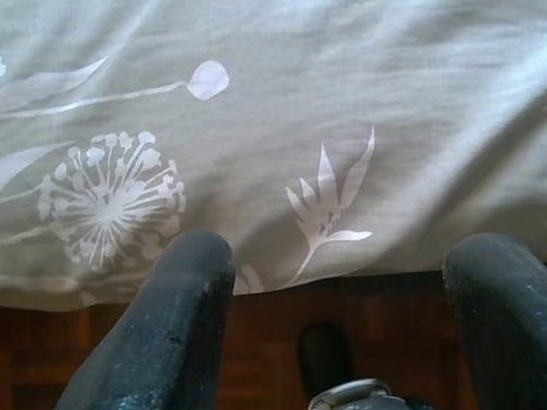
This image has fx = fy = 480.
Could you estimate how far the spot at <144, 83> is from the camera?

about 23.9 centimetres

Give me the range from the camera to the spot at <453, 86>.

about 21.5 centimetres

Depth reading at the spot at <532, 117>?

about 20.9 centimetres

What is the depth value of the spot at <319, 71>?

about 22.5 centimetres

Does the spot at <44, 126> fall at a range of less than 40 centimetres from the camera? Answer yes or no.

yes

